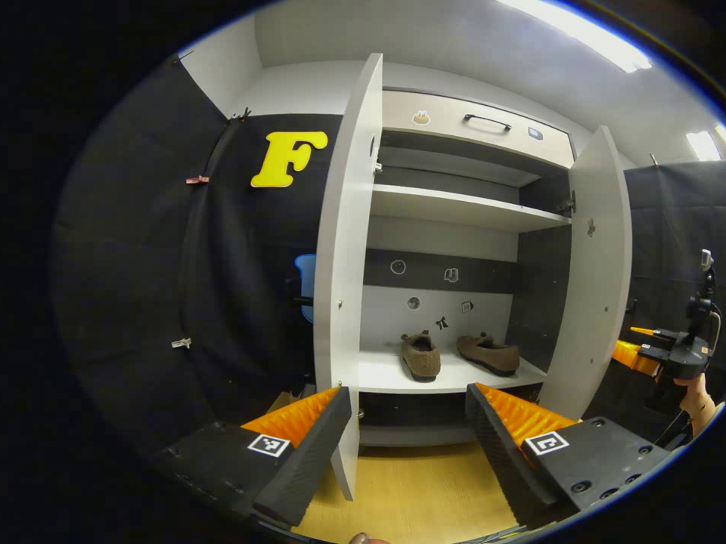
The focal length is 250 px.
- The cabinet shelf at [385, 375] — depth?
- 50.9 centimetres.
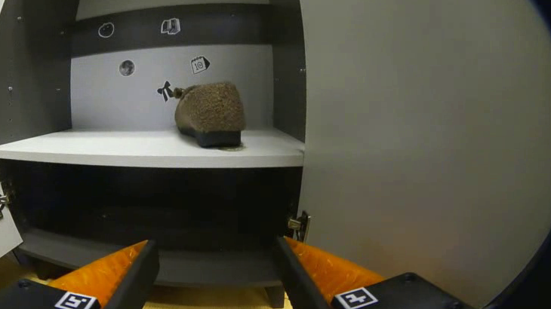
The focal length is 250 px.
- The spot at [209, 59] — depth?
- 46.4 centimetres.
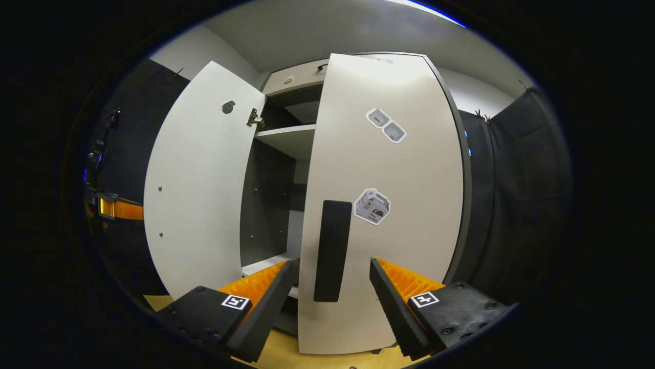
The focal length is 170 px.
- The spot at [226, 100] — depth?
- 29.7 centimetres.
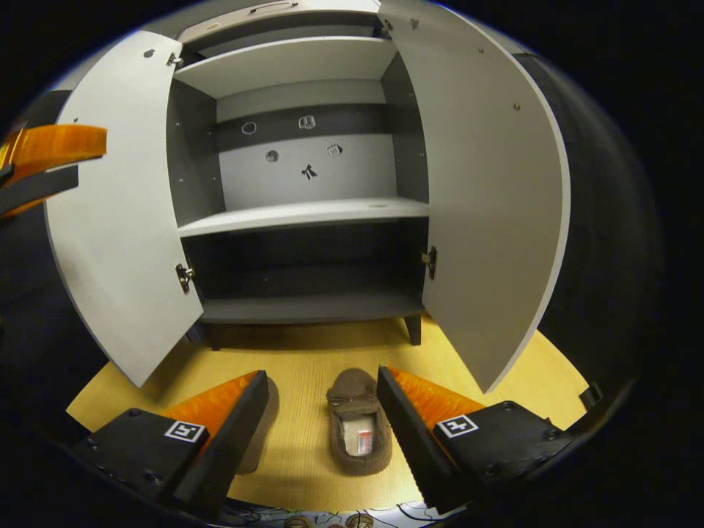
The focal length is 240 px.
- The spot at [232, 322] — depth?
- 39.6 centimetres.
